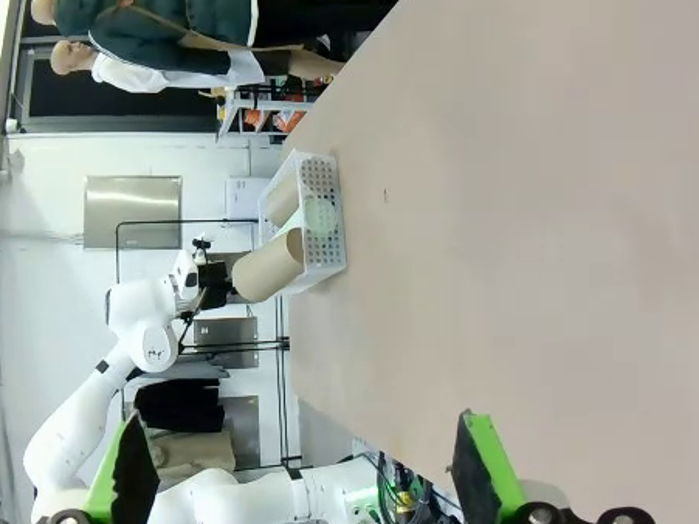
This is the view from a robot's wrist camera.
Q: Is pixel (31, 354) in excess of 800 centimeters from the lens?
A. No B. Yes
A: A.
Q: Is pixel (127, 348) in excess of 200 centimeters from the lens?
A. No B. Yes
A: A.
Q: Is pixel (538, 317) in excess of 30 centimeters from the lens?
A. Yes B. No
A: A.
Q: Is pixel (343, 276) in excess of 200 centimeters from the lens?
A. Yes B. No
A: B.
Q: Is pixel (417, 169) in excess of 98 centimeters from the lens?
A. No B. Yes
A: A.
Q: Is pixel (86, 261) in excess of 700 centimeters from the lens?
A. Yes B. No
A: B.
